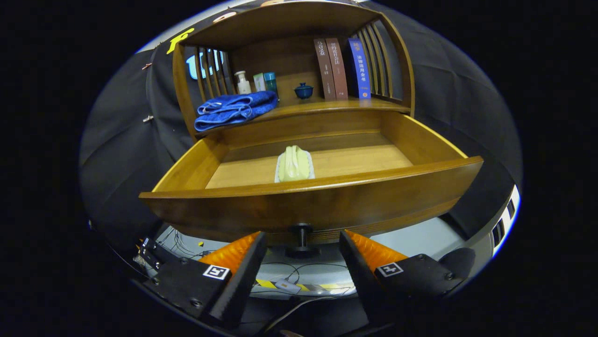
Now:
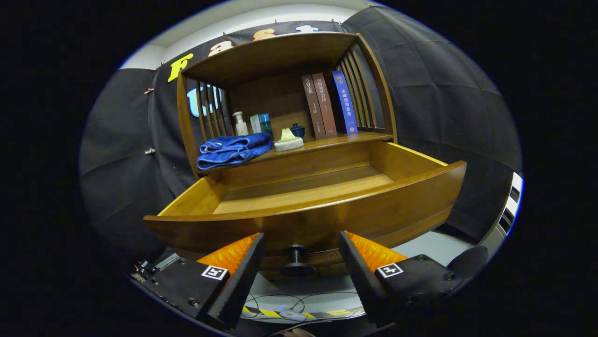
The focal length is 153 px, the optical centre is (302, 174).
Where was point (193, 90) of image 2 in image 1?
[192, 56]
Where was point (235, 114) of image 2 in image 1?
[237, 73]
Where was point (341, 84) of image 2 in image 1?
[357, 50]
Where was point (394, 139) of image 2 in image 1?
[411, 113]
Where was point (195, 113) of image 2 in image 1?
[193, 76]
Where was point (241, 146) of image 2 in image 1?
[243, 105]
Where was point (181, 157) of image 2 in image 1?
[180, 120]
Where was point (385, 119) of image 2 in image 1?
[404, 93]
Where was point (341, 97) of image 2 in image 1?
[356, 63]
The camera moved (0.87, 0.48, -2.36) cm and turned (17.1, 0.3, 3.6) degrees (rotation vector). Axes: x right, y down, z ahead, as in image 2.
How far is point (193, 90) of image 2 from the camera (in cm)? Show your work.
Same point in image 1: (192, 56)
Lens distortion: too large to triangulate
Estimated depth ≈ 77.9 cm
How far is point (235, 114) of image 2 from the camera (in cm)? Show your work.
Same point in image 1: (237, 73)
Lens distortion: too large to triangulate
Estimated depth ≈ 51.7 cm
